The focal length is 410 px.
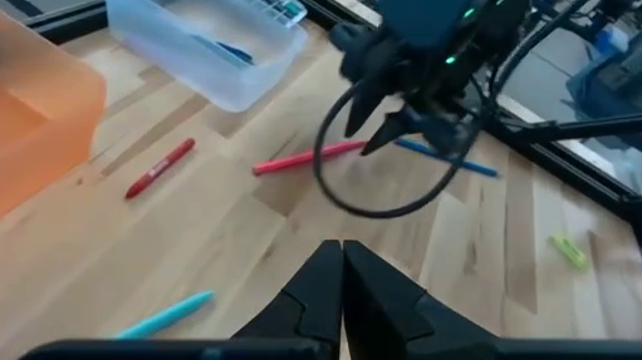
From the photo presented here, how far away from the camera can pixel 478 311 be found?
1.242 ft

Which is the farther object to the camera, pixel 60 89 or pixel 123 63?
pixel 123 63

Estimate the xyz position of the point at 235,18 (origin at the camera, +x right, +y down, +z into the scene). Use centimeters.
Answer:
(-10.8, -20.4, 51.3)

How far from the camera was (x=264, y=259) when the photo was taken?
319 millimetres

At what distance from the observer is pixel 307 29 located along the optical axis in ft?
2.009

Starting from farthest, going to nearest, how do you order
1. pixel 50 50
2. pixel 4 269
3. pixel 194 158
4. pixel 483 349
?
pixel 194 158, pixel 50 50, pixel 4 269, pixel 483 349

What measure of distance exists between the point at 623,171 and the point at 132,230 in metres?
0.795

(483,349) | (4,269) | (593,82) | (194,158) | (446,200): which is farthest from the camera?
(593,82)

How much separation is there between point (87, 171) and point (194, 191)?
81 millimetres

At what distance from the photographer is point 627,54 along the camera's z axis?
2565mm

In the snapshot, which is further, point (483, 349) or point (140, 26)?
point (140, 26)

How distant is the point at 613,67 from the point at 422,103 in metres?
2.876

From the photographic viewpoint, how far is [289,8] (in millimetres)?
600

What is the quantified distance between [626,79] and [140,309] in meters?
3.070

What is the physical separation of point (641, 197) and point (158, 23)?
70.4 centimetres

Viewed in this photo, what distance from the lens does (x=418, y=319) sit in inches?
2.52

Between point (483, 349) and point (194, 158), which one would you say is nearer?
point (483, 349)

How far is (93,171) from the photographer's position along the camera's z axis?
307 mm

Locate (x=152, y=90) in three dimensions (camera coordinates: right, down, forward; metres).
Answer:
(-0.163, -0.086, 0.391)

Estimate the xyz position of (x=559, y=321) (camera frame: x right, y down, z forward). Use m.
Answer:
(0.246, 0.146, 0.418)

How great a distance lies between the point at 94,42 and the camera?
1.322 feet

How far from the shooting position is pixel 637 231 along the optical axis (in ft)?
2.052

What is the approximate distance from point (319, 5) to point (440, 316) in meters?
0.664
